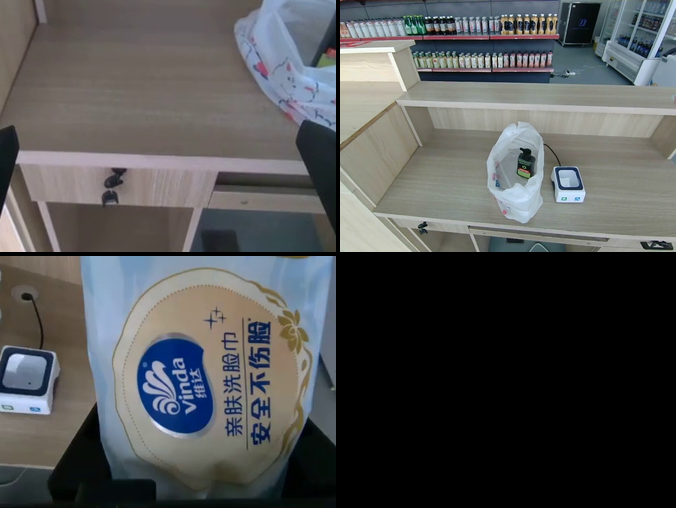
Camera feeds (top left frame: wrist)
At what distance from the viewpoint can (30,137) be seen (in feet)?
1.556

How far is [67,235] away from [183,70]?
0.466 m

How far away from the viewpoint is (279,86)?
21.36 inches

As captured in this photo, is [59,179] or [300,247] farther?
[300,247]

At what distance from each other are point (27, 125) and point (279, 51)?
1.213ft

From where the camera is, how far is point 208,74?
608 millimetres

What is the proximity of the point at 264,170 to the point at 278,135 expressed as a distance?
6.0 centimetres

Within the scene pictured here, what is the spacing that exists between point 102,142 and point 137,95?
0.355 ft

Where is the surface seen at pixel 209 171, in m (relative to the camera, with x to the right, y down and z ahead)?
(0.059, 0.068, 0.526)

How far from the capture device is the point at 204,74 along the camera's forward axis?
607 mm

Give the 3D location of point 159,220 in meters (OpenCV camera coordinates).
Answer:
(-0.028, 0.286, 1.050)

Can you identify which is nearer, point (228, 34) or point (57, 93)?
point (57, 93)

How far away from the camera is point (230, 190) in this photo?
0.565 metres

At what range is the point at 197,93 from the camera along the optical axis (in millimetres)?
573

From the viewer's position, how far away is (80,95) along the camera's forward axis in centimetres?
54.3

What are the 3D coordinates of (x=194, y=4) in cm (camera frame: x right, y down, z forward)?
(5.0, -24.2, 75.9)

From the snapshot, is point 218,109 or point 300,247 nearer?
point 218,109

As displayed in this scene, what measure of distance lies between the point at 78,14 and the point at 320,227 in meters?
0.980

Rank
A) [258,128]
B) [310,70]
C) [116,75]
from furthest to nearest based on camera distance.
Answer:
1. [116,75]
2. [258,128]
3. [310,70]

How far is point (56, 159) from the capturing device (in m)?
0.468

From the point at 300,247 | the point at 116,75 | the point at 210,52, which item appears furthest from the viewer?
the point at 300,247

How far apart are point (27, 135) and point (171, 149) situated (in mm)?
199

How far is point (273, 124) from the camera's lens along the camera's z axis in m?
0.543
